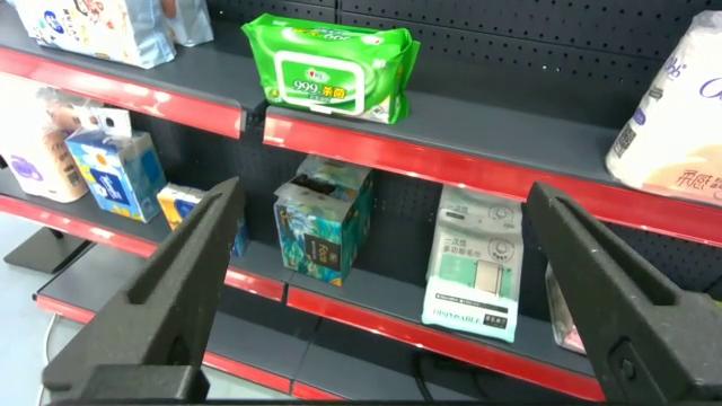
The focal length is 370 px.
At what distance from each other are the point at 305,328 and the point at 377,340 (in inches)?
7.85

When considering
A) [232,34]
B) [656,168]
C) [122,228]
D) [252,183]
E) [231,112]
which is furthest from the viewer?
[252,183]

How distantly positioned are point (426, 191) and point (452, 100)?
31.7 cm

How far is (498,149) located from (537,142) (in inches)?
2.50

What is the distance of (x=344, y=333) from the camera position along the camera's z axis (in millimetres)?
1020

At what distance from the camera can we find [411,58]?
43.3cm

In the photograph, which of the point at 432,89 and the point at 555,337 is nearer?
the point at 432,89

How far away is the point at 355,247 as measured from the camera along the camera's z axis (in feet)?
2.492

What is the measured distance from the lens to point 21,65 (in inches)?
21.77

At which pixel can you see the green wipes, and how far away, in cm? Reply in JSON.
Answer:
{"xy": [331, 65], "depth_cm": 42.4}

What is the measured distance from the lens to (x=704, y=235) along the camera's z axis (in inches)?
16.03

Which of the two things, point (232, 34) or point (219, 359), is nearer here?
point (232, 34)

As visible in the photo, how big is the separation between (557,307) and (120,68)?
849 mm

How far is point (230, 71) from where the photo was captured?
545 mm

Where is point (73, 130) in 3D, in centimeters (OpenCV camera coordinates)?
(-61.8, -16.7, 78.2)

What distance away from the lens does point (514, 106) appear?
539mm

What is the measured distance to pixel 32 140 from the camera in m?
0.758

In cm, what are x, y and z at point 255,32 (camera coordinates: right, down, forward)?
(-12.7, -20.6, 43.1)
